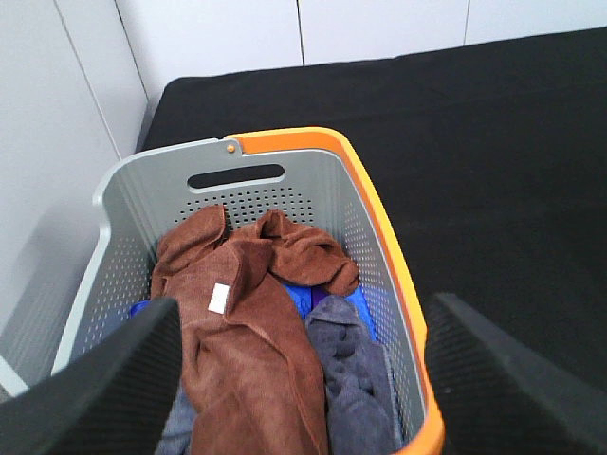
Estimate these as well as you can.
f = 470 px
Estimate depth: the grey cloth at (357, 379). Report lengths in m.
0.392 metres
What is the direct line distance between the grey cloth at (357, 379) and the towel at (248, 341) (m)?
0.099 metres
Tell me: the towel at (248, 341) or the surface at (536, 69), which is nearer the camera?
The towel at (248, 341)
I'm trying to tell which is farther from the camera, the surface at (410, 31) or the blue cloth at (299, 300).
The surface at (410, 31)
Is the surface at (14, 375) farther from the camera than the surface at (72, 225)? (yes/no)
No
